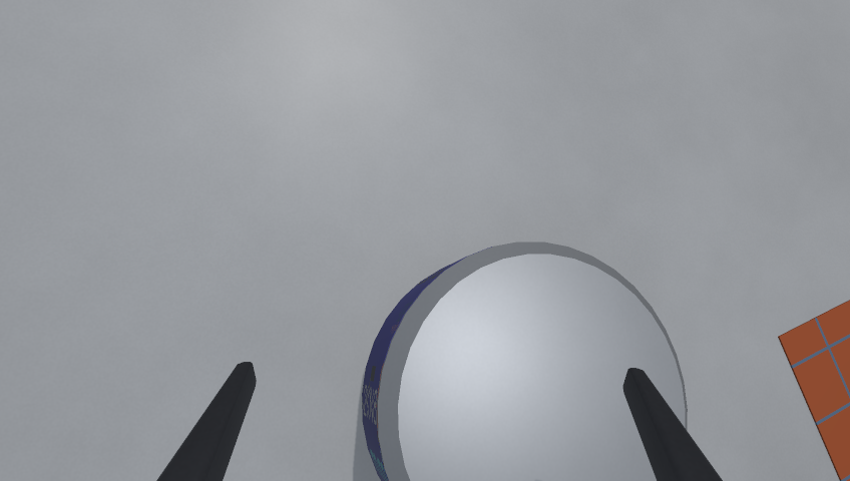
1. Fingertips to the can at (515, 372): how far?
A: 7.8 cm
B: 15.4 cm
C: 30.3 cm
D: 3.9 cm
D
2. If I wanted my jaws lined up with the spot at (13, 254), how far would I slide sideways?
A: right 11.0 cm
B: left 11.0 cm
B
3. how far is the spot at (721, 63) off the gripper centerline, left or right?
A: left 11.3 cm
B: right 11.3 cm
B
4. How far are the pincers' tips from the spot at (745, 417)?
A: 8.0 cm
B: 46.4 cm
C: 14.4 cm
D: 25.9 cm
C
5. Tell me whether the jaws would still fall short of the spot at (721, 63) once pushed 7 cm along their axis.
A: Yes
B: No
A
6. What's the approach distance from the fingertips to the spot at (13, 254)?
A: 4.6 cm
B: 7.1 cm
A
